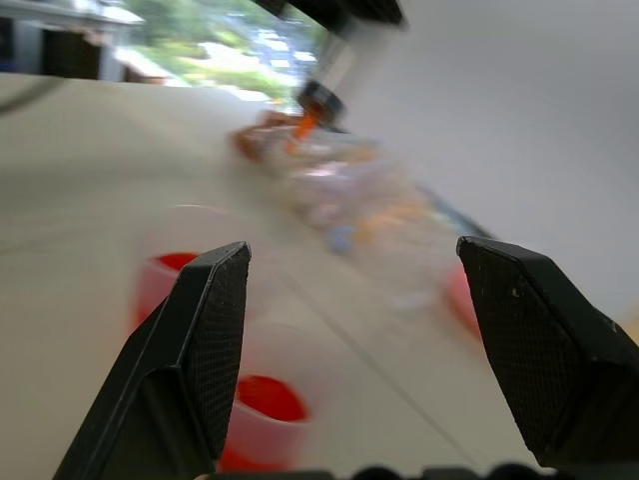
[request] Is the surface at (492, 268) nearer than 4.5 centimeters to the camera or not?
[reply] nope
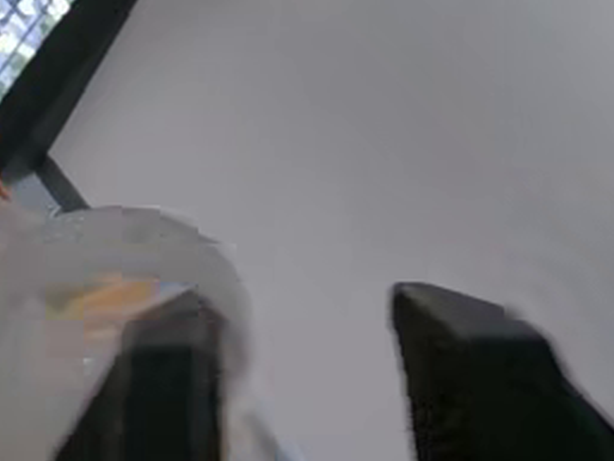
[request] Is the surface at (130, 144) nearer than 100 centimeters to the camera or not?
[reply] yep
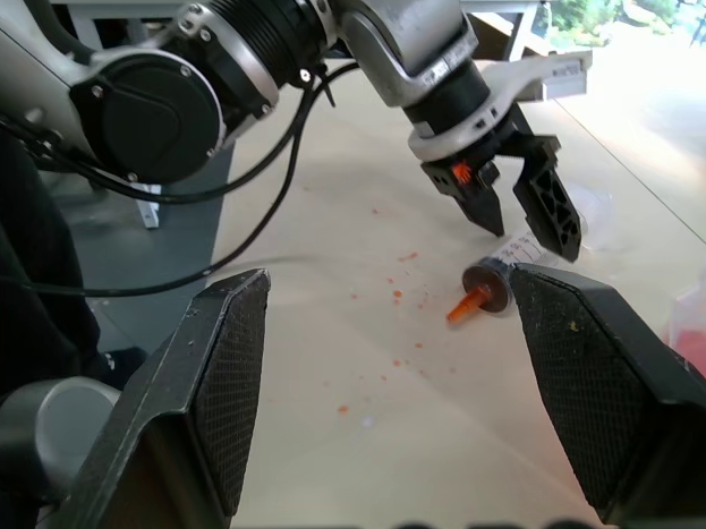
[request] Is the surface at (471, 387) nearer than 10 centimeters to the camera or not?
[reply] nope
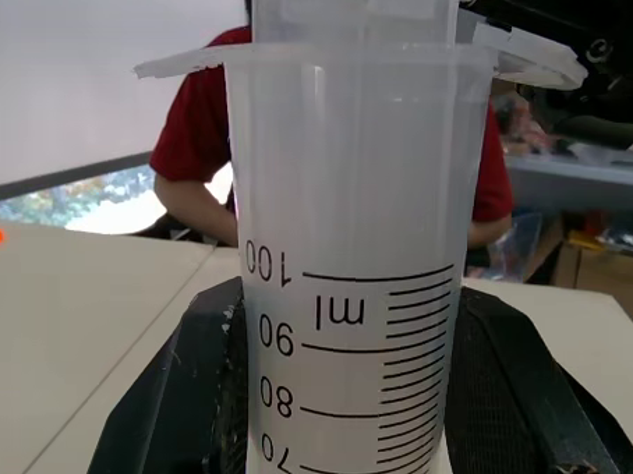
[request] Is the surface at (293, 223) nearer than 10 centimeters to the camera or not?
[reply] yep
